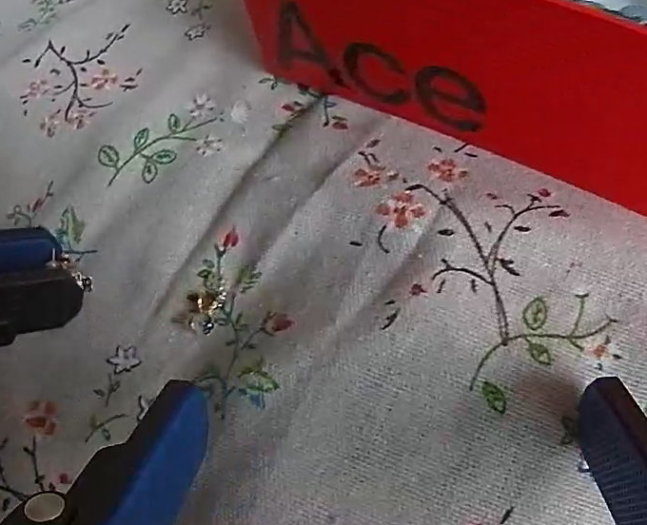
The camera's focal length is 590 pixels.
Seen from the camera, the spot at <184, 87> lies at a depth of 7.6 in.
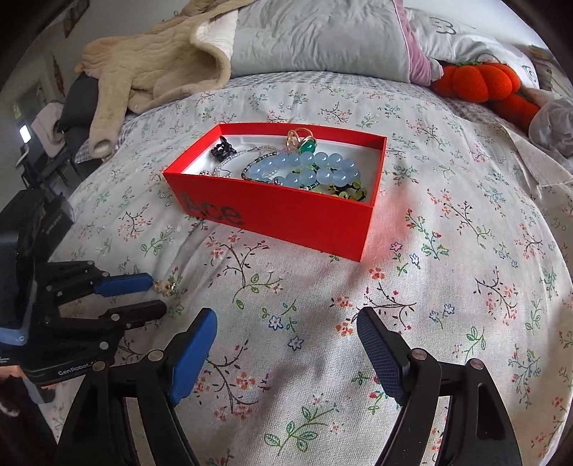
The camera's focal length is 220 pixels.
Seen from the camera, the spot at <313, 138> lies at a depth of 6.5 in.
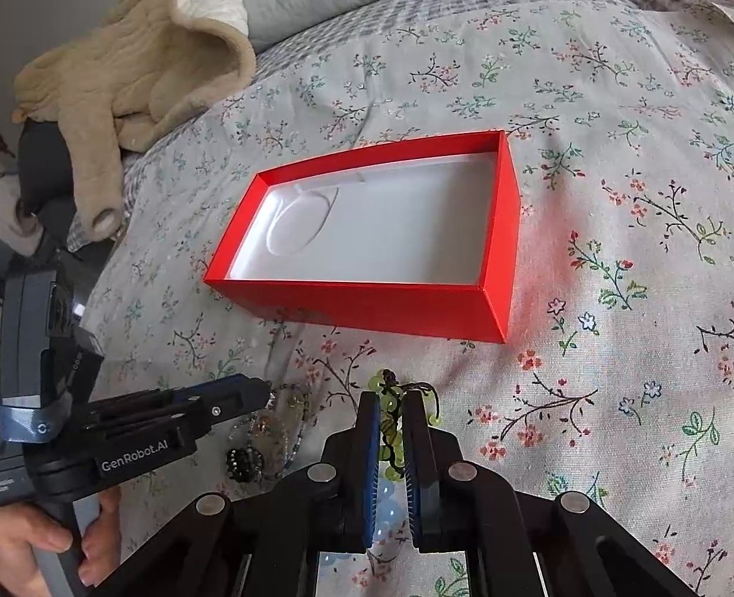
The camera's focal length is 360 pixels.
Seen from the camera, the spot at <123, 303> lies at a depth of 15.7 in.
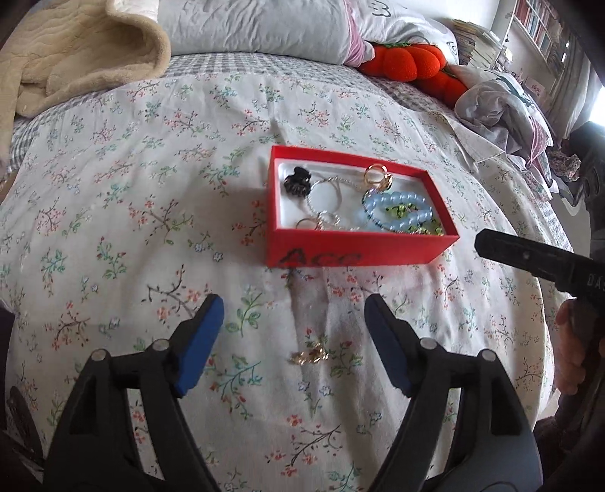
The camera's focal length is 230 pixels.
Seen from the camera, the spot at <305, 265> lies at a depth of 7.9 in.
